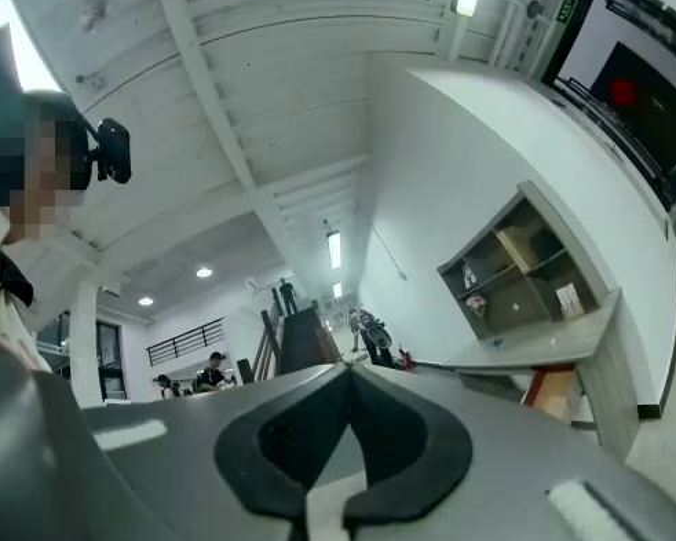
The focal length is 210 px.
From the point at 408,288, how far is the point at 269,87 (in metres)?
2.515

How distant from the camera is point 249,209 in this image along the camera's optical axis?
1991 mm

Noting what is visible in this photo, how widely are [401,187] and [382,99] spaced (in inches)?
31.11

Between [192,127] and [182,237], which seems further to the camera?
[182,237]

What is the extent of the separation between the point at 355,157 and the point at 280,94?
0.952 m

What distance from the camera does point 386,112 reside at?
144.5 cm

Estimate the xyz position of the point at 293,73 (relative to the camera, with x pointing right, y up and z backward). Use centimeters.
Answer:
(-36.1, 149.0, -120.4)

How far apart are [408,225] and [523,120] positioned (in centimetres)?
134.9

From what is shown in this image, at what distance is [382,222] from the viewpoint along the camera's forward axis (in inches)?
98.23

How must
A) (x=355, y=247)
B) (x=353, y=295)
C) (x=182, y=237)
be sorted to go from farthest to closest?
(x=353, y=295), (x=355, y=247), (x=182, y=237)

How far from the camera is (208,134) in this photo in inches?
53.82

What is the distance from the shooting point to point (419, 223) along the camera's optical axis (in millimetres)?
1740

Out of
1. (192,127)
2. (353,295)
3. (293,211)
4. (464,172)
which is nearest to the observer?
(464,172)

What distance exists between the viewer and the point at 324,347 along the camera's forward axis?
10.152ft

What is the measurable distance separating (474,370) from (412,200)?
1388 mm

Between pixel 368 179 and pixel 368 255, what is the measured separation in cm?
151.4

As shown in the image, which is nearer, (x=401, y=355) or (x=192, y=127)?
(x=192, y=127)

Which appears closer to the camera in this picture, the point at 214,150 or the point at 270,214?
the point at 214,150

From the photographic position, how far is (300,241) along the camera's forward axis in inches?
129.04

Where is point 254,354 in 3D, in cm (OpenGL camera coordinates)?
(-160.3, -159.9, -371.8)

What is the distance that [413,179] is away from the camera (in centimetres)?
154.0

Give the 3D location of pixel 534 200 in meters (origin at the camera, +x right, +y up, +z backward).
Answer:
(0.798, 0.281, -0.616)

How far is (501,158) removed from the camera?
0.765 m
